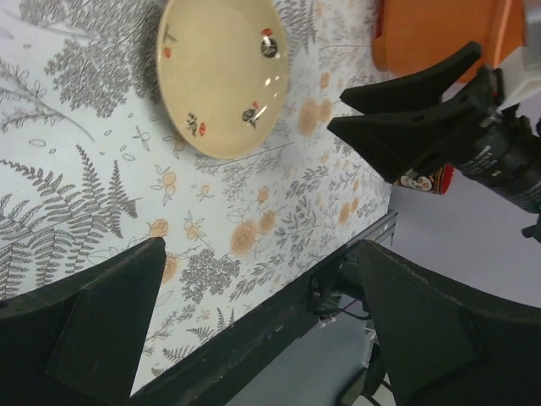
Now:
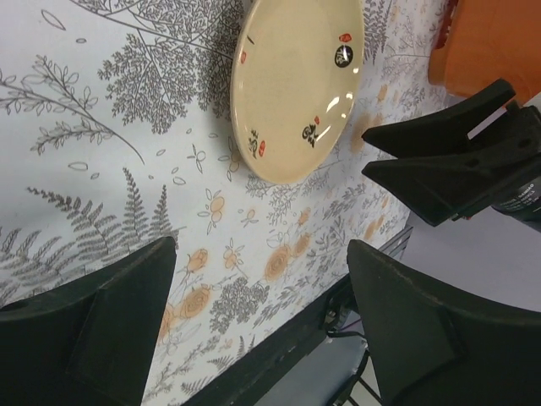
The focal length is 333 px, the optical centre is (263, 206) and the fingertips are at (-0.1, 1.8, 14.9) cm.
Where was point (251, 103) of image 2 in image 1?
[183, 90]
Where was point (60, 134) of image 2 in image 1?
[19, 116]
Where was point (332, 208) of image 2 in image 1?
[294, 188]
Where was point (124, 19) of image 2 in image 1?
[61, 28]
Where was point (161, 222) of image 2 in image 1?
[117, 193]
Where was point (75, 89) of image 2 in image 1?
[27, 82]
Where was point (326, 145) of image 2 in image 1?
[267, 124]
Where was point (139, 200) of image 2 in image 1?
[95, 173]
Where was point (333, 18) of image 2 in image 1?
[251, 17]
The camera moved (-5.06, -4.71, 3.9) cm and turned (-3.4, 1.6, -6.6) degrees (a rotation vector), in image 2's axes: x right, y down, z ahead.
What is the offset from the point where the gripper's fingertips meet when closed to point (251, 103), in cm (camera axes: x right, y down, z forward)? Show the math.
Same point in image 1: (183, 90)
Lens distortion: small
Corrected for the turn = (183, 90) rotated by (3.4, -1.6, 6.6) degrees = (187, 57)
Disparity in x = 187 - 251 = -64 px
Pixels from centre = 187 - 263 = -76 px
Depth = (focal length * move right - pixels from centre * move ahead) / disparity = (333 * (-5.06) - (-76) * 3.9) / (-64) = (-1684.98 - (-296.4)) / (-64) = -1388.58 / (-64) = 21.7 cm
Right of the camera = (x - centre x) * depth / focal length = (251 - 263) * 21.7 / 333 = -0.8 cm
Down from the camera = (y - centre y) * depth / focal length = (103 - 206) * 21.7 / 333 = -6.7 cm
From the fingertips = (right, down, depth) - fingertips = (-0.8, -6.7, 21.7) - (-0.1, 1.8, 14.9) = (-0.7, -8.5, 6.8) cm
Is that point where the fingertips would close? no
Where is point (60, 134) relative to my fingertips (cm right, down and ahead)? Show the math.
Same point in image 1: (19, 116)
Lens distortion: small
Corrected for the turn = (19, 116) rotated by (3.4, -1.6, 6.6) degrees = (13, 63)
Disparity in y = 63 - 134 = -71 px
Pixels from centre = 63 - 206 = -143 px
Depth = (focal length * move down - pixels from centre * move ahead) / disparity = (333 * (-4.71) - (-143) * 3.9) / (-71) = (-1568.43 - (-557.7)) / (-71) = -1010.73 / (-71) = 14.2 cm
Right of the camera = (x - centre x) * depth / focal length = (60 - 263) * 14.2 / 333 = -8.7 cm
Down from the camera = (y - centre y) * depth / focal length = (134 - 206) * 14.2 / 333 = -3.1 cm
From the fingertips = (right, down, depth) - fingertips = (-8.7, -3.1, 14.2) - (-0.1, 1.8, 14.9) = (-8.6, -4.9, -0.7) cm
Is that point where the fingertips would close? no
